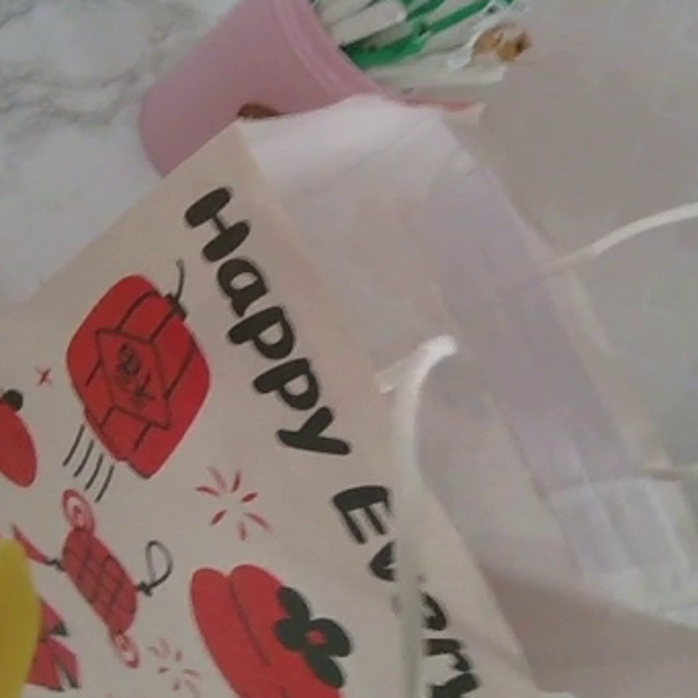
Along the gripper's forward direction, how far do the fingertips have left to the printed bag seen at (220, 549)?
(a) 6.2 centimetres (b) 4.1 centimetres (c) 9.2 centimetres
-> c
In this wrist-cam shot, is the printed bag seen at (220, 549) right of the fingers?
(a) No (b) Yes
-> a
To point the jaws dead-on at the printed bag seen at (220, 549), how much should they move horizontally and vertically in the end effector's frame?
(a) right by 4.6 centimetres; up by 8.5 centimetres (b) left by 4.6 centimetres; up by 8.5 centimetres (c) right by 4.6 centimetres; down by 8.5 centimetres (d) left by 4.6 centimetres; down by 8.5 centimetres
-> d
